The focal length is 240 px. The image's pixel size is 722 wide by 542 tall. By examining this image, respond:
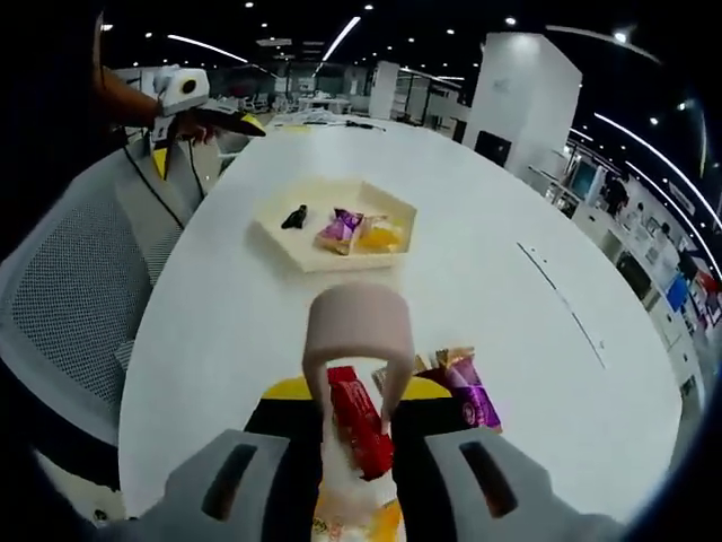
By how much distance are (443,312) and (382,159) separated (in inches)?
20.82

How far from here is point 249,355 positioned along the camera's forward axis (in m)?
0.176

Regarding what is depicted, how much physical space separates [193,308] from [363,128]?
1184 mm

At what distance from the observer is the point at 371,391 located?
0.170 metres

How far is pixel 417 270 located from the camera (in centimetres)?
28.3

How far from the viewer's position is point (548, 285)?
12.05 inches

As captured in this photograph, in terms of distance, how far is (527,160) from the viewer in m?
2.112

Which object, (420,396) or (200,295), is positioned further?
(200,295)

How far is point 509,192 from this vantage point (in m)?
0.658

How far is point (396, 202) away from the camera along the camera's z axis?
0.343 m

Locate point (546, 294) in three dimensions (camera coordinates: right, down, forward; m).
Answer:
(0.298, 0.031, 0.288)

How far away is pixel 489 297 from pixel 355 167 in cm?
42.6

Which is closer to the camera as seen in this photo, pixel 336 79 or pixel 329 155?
pixel 329 155

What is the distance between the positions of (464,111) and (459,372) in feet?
13.594

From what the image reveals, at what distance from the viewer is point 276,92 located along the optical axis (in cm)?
496.7

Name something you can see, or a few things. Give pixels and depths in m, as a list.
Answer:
- purple packet (466, 384): 0.165 m
- red snack packet (361, 420): 0.137 m

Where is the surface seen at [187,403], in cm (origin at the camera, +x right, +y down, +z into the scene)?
(-13.3, 10.2, 13.2)

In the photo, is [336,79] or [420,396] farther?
[336,79]
